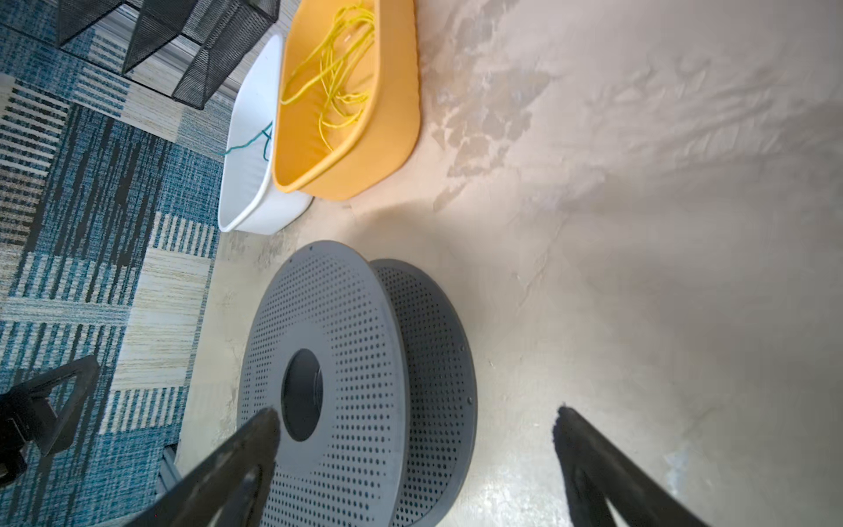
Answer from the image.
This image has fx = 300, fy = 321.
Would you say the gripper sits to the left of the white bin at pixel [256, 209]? no
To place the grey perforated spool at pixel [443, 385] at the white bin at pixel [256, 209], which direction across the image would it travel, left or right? left
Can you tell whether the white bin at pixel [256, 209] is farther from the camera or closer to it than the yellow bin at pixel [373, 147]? farther
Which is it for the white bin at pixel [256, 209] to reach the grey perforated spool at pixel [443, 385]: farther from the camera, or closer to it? closer
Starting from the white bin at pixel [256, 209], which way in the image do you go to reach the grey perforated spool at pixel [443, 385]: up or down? down
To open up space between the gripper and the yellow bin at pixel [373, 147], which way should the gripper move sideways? right
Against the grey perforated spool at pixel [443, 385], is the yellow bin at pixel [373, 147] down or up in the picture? up
